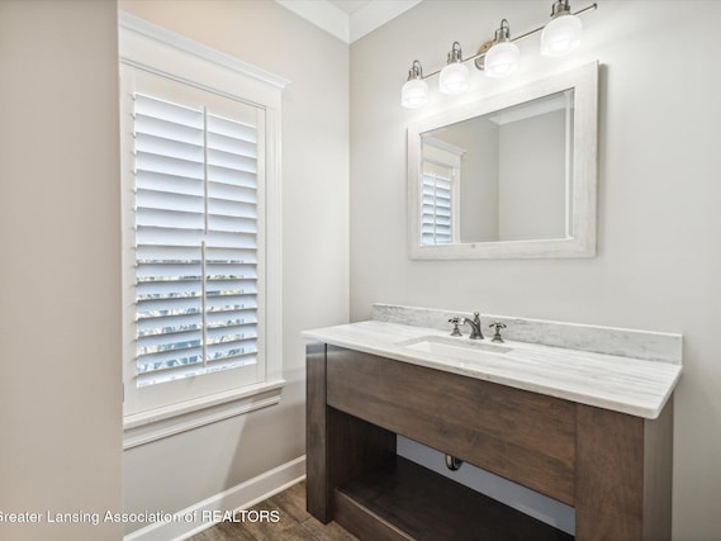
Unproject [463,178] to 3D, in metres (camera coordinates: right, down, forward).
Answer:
(0.51, -0.46, 1.87)

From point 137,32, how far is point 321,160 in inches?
40.7

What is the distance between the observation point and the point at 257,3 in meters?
1.91

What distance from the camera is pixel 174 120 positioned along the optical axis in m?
1.62

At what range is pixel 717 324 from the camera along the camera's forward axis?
1.21 m

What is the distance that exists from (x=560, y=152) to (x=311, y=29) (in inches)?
61.3

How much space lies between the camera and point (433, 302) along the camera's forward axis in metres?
1.97

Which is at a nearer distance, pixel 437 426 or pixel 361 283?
pixel 437 426

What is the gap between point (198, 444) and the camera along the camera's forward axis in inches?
67.7

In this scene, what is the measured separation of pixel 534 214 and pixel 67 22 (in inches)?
62.6

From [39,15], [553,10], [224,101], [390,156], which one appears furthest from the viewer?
[390,156]

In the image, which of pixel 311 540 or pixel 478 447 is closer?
pixel 478 447

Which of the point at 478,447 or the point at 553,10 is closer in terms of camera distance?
the point at 478,447

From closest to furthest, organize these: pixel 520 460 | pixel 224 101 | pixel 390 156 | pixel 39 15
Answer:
1. pixel 39 15
2. pixel 520 460
3. pixel 224 101
4. pixel 390 156

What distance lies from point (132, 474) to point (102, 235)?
4.58 ft

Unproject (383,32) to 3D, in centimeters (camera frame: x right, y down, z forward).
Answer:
(13, -138, 217)

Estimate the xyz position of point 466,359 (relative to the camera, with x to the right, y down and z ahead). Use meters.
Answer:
(0.37, 0.31, 1.32)

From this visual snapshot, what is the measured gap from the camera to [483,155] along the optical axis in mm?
1787

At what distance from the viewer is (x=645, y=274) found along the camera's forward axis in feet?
4.41

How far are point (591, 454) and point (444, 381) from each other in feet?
1.47

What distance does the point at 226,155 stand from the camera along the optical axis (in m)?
1.78

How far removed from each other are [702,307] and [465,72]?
1299mm

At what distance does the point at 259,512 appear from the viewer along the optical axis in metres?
1.84
